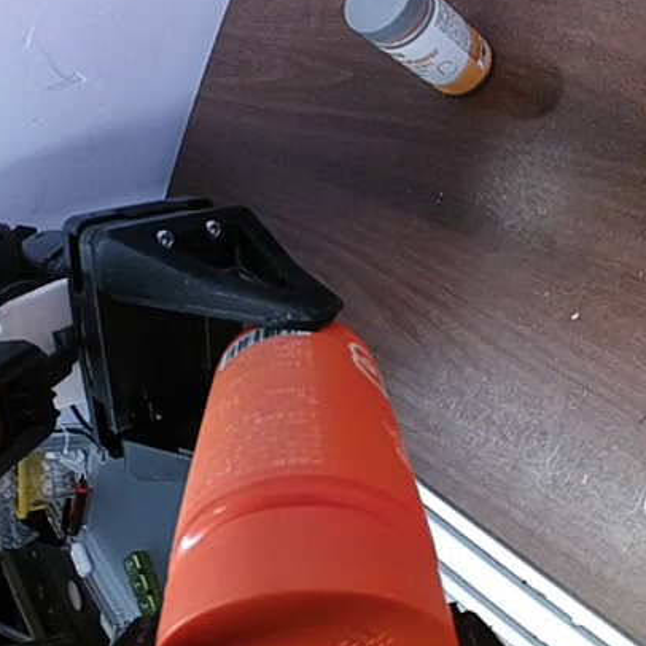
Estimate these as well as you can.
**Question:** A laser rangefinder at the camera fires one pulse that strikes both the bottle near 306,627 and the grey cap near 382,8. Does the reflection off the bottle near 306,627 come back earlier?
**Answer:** yes

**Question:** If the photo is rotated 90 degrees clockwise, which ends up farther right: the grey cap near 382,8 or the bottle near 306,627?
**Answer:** the grey cap

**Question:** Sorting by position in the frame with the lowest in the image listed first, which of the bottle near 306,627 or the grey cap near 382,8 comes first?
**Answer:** the bottle

